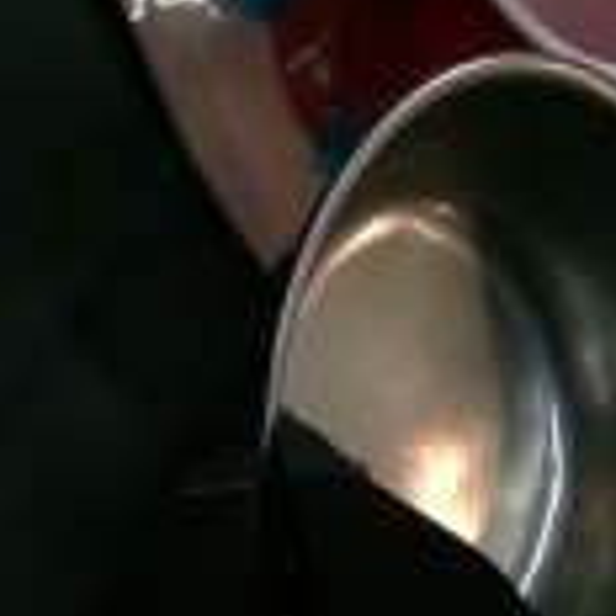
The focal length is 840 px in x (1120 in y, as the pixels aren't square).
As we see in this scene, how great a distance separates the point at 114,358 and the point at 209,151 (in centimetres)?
6.2

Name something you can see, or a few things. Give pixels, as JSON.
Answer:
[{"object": "bowl", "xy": [523, 390]}]

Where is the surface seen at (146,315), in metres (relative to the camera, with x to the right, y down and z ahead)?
(-0.055, 0.002, 0.282)

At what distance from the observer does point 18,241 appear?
0.266 m

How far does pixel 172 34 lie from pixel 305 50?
47 millimetres

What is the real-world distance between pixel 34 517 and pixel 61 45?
0.394 ft

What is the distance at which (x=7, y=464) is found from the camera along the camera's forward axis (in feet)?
0.838

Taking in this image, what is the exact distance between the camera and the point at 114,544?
0.267m

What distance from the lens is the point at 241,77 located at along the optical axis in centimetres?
30.3

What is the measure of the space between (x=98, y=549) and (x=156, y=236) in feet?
0.269

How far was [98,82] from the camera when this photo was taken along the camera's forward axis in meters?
0.285

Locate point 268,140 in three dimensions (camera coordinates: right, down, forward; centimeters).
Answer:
(-1.5, -4.6, 30.4)

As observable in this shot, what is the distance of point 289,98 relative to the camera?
310 mm

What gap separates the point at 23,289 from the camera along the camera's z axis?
0.265m

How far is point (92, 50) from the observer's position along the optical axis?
28.6 centimetres
